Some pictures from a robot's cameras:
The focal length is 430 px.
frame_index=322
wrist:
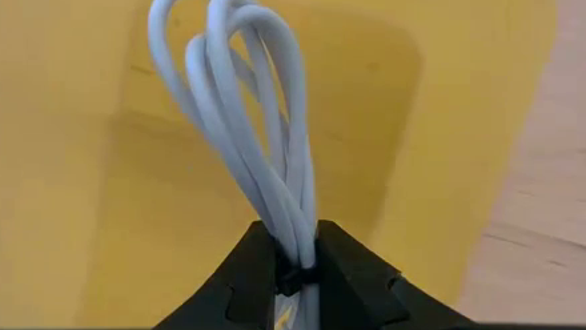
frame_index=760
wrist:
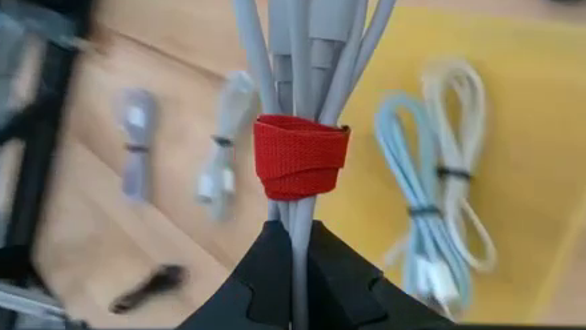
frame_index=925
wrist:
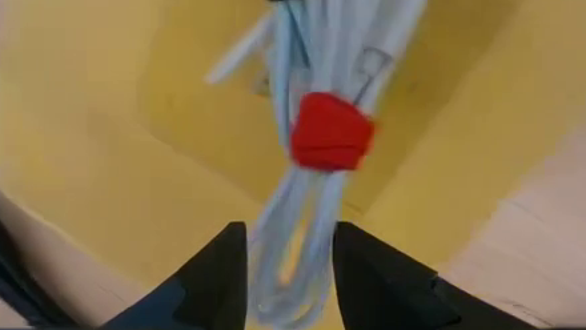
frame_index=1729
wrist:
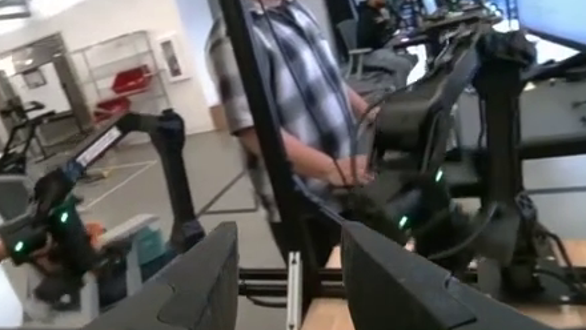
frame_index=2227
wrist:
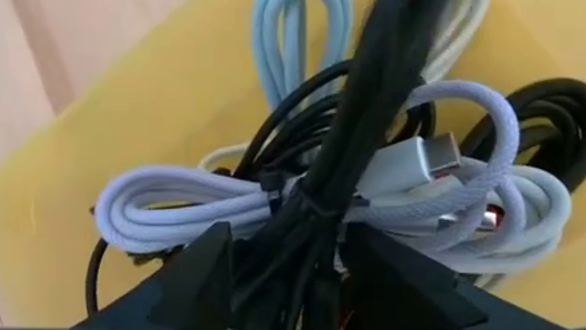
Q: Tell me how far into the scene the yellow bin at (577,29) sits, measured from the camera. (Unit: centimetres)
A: 14.6
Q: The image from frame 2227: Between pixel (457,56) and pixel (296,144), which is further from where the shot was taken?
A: pixel (457,56)
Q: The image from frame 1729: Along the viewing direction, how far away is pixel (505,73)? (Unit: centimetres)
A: 61.6
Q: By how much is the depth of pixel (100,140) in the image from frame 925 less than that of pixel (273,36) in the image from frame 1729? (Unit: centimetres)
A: 102.3
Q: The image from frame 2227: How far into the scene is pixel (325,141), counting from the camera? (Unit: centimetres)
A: 9.2
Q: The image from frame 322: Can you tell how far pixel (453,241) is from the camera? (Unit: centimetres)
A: 15.7
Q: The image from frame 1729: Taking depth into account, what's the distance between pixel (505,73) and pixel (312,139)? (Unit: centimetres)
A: 71.0
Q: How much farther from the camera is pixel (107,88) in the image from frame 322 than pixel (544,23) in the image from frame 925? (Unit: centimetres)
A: 2.8
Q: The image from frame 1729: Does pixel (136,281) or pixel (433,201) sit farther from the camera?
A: pixel (136,281)
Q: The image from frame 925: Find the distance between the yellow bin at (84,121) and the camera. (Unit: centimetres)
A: 18.6
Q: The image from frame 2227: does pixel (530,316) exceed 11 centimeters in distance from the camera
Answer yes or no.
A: no
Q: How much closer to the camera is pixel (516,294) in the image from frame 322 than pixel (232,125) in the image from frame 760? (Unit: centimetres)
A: 16.2
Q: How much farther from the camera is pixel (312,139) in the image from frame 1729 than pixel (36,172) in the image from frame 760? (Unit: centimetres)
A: 75.7
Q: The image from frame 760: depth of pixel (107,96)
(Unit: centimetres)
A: 45.6
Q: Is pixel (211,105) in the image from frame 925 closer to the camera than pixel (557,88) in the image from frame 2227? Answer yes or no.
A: no
